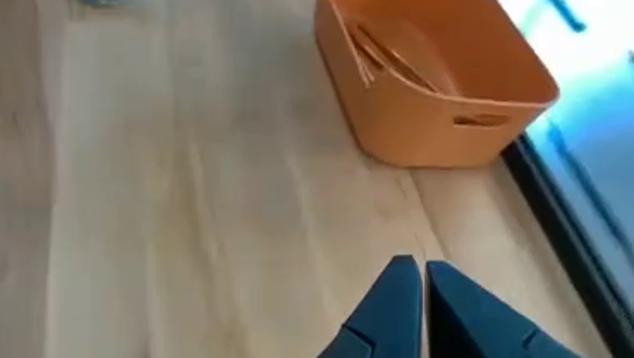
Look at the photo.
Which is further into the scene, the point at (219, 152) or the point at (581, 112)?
It's the point at (581, 112).
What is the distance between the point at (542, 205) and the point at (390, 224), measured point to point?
They're about 129 mm apart.
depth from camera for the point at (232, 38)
442 mm from the camera.
